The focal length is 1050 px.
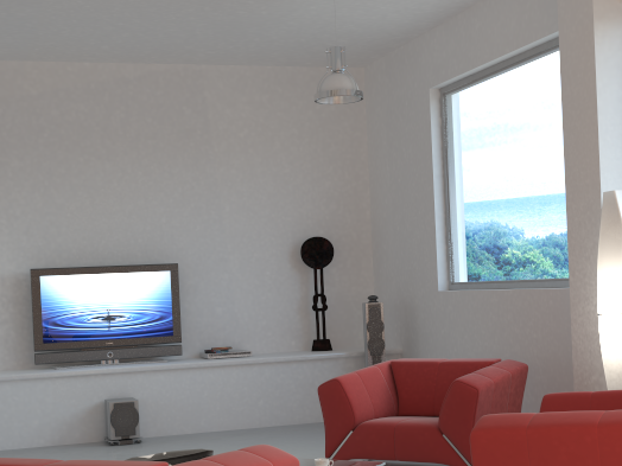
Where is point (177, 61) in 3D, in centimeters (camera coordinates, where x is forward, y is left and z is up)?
(1013, 128, 164)

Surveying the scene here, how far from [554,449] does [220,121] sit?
6.55 metres

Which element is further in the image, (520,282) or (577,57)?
(520,282)

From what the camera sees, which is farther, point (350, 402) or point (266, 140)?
point (266, 140)

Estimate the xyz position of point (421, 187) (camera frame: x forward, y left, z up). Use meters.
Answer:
(9.66, -1.01, 0.41)

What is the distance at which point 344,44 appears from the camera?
9.81 metres

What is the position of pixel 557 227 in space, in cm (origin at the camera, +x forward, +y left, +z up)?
(778, -180, 4)

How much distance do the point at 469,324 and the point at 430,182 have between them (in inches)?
55.5

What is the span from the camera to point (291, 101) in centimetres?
1064

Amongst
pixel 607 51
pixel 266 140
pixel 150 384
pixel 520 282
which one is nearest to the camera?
pixel 607 51

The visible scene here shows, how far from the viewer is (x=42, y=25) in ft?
28.1

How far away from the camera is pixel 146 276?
9.80m

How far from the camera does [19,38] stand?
8954 millimetres

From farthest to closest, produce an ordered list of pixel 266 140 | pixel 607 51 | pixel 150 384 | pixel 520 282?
pixel 266 140 → pixel 150 384 → pixel 520 282 → pixel 607 51

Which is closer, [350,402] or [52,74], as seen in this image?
[350,402]

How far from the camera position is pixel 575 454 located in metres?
4.41

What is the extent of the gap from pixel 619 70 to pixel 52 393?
5.39 metres

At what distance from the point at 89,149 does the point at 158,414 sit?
2582 millimetres

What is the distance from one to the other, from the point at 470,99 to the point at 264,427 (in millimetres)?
3504

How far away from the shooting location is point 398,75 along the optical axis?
1010 centimetres

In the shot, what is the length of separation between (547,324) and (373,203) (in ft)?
11.2

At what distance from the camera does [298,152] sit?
10625mm

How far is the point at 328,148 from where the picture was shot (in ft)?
35.2
